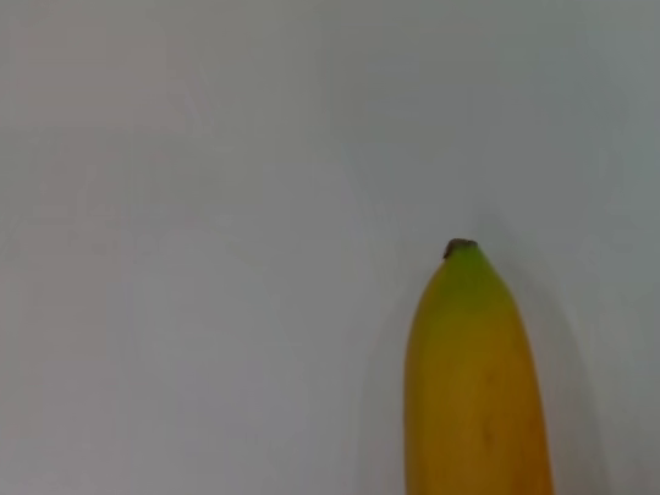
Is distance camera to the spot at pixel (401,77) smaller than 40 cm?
Yes
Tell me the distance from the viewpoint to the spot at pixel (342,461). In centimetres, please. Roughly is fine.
Around 22 cm
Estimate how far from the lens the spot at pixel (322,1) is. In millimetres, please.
Around 270 mm
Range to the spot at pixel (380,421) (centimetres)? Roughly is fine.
Around 22 cm
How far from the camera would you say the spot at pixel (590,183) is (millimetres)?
Around 236 mm
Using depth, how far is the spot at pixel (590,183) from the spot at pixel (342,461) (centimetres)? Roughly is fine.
Around 12 cm
